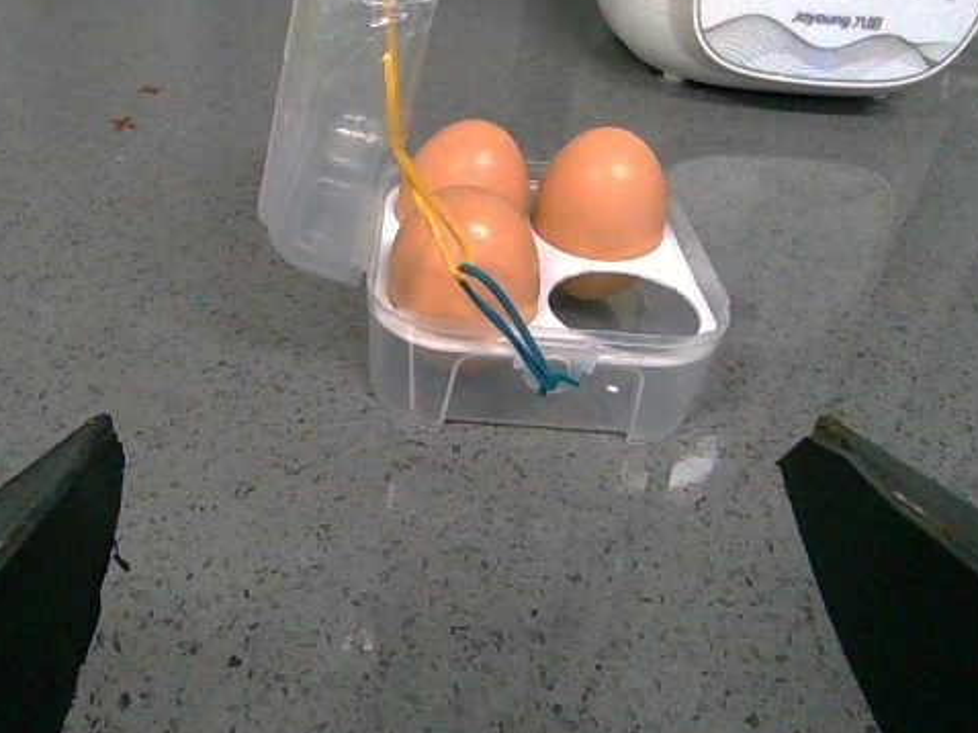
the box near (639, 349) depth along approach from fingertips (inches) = 3.8
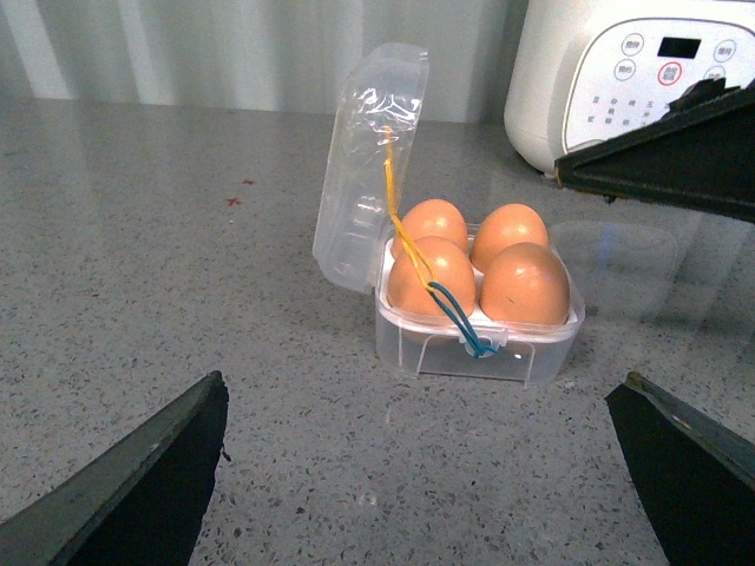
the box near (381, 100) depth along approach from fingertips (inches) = 4.1
